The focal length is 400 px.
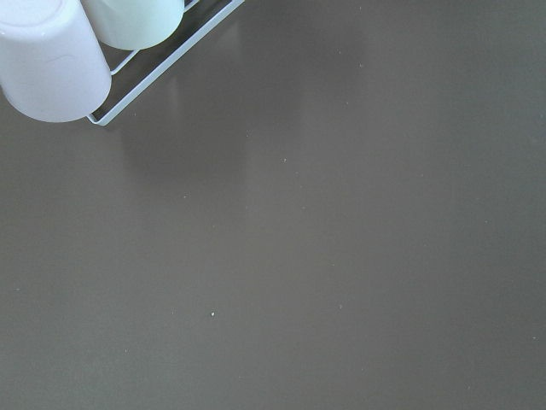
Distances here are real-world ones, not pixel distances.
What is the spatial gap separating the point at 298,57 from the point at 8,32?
0.229m

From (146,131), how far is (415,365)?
0.338 metres

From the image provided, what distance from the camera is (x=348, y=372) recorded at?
0.379 meters

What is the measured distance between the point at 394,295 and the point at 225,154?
207 mm

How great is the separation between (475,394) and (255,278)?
235 millimetres

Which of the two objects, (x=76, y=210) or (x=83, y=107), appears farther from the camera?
(x=76, y=210)

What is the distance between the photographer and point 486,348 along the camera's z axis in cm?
37.2

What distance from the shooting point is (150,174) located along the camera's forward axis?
1.244 feet

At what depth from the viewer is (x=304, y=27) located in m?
0.364

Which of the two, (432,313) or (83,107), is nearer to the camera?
(83,107)

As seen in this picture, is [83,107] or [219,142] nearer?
[83,107]

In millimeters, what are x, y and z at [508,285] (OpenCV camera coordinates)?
(218, 73, 368)

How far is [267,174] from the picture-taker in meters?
0.373

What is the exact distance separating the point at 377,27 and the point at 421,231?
0.191m

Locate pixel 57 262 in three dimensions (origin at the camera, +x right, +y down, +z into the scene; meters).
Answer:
(-0.212, 0.054, 0.389)

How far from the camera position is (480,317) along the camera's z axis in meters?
0.370

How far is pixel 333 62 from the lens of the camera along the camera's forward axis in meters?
0.364

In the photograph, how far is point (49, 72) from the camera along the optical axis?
0.243m

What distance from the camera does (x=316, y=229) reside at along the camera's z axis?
14.71 inches

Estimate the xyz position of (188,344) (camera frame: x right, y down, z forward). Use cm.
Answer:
(-8.2, 13.4, 38.6)

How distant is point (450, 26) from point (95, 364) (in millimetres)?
463
